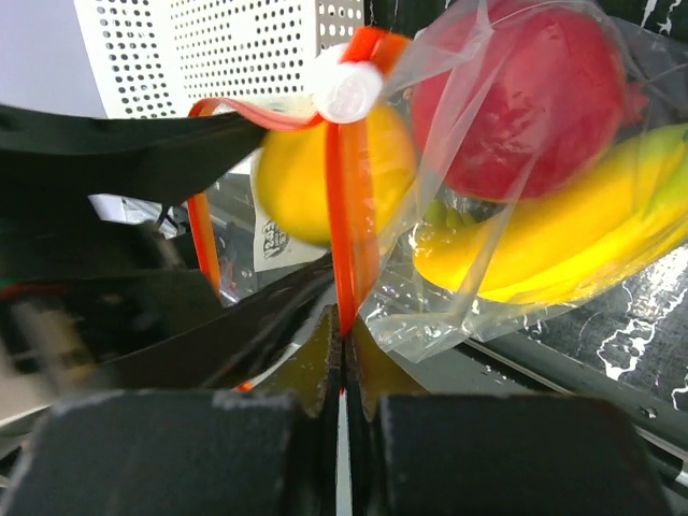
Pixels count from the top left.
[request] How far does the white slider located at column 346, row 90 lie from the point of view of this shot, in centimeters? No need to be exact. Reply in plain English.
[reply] Estimated at 11cm.
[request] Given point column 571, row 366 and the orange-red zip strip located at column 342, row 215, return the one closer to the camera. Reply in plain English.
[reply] Going with the orange-red zip strip located at column 342, row 215.
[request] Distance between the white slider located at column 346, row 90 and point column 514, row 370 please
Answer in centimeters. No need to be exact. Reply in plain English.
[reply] About 30cm.
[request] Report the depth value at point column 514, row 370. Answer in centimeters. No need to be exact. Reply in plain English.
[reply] Depth: 34cm.
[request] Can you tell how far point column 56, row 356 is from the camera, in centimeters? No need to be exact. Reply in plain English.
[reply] The camera is 12cm from point column 56, row 356.
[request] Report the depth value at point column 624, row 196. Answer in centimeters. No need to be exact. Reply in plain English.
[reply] The camera is 17cm from point column 624, row 196.
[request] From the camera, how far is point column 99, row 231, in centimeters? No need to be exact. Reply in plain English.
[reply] I'd say 16cm.
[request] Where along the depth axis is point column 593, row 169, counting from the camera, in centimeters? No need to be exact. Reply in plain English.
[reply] Its depth is about 18cm.
